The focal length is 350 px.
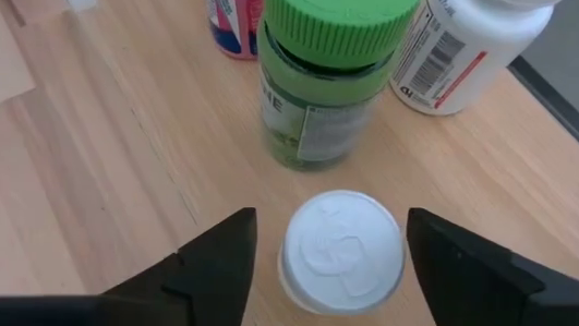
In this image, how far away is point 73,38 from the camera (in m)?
0.247

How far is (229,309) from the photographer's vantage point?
8.0 cm

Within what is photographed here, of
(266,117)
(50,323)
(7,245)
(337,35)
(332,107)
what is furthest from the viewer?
(7,245)

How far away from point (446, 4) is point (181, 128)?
0.130 meters

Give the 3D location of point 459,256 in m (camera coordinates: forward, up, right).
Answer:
(0.076, -0.021, 0.037)

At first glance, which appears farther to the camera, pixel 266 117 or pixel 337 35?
pixel 266 117

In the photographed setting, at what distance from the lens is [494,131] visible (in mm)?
187

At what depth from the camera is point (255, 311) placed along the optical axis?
0.150m

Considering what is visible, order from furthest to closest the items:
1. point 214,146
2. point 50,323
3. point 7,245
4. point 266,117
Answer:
point 7,245, point 214,146, point 266,117, point 50,323

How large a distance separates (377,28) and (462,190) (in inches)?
4.63

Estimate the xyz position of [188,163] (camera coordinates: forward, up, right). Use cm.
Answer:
(17.2, 0.0, -4.8)

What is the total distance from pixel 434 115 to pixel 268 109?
0.325ft

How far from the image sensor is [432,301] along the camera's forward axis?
8.9 cm

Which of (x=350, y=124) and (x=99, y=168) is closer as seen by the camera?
(x=350, y=124)

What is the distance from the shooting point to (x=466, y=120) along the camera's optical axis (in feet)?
0.619

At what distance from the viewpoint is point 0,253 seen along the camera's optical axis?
0.640 ft

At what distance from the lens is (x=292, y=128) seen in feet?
0.448

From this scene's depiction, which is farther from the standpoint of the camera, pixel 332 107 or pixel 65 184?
pixel 65 184

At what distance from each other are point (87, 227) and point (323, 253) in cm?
16.4

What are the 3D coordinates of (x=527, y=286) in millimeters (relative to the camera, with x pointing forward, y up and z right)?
(59, -21, 41)

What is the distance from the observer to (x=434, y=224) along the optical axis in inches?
3.52

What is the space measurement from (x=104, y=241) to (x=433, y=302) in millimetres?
178
